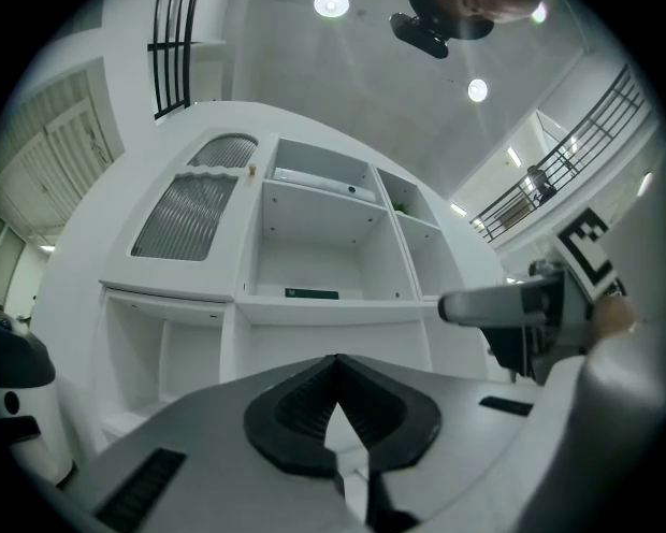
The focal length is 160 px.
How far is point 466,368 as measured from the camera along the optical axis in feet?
1.385

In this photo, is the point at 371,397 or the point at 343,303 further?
the point at 343,303

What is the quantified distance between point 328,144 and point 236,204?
1351mm

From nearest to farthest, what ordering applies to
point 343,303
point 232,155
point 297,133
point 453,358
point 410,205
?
point 343,303
point 232,155
point 453,358
point 410,205
point 297,133

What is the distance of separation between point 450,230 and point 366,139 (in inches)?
115.33

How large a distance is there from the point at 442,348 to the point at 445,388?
0.681 m

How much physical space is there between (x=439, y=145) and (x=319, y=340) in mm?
4519

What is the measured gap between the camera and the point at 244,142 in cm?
43.1

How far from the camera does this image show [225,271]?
23.6 cm

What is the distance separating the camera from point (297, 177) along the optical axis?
42.3 centimetres

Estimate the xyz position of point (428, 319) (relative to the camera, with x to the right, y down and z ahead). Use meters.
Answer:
(0.414, 0.230, 0.627)

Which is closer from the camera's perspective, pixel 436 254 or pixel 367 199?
pixel 367 199

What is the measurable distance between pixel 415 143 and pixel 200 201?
4.274 metres

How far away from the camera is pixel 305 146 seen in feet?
1.870

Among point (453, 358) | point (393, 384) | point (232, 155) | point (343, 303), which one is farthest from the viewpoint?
point (453, 358)

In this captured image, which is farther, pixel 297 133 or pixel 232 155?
pixel 297 133

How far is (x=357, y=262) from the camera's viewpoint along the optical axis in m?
0.660

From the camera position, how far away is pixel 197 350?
32.9 centimetres

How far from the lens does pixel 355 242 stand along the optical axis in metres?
0.644

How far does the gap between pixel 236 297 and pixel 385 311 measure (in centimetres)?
31.4

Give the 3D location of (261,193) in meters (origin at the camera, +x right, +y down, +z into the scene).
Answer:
(-0.189, -0.194, 0.392)

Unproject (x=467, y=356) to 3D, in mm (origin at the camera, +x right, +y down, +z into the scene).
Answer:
(482, 316, 432)

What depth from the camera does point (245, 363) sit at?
301mm
